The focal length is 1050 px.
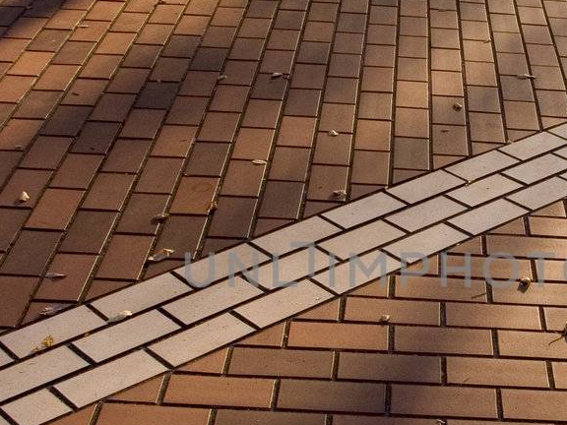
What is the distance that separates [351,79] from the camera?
225 inches

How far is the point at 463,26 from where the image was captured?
640 cm

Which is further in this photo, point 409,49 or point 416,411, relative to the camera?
point 409,49

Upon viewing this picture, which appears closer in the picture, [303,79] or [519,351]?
[519,351]

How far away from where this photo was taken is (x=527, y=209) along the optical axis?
14.8 feet

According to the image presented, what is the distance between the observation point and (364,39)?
6193mm

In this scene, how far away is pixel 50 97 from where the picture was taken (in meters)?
5.52

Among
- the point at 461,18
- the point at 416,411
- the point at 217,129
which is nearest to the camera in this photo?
the point at 416,411

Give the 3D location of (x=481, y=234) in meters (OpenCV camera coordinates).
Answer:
(0.83, 0.09, 4.34)

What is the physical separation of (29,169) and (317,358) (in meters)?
1.87

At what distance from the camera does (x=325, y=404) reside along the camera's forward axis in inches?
136

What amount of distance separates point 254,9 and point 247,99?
1.31 meters

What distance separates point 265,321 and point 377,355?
1.47ft

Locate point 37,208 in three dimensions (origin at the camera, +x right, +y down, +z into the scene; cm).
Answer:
(-102, -1, 459)

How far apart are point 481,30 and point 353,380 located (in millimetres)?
3400

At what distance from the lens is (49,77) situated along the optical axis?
5.74 metres

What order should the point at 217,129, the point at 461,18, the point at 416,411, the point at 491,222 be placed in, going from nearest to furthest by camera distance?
the point at 416,411
the point at 491,222
the point at 217,129
the point at 461,18

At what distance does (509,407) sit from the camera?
11.2 feet

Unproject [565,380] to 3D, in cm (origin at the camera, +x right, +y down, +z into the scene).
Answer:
(97, 58, 352)

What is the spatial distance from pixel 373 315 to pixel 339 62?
2.35 meters

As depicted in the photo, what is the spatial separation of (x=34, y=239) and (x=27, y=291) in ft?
1.20

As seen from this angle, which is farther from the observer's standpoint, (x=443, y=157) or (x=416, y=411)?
(x=443, y=157)

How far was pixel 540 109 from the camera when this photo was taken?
17.6 ft
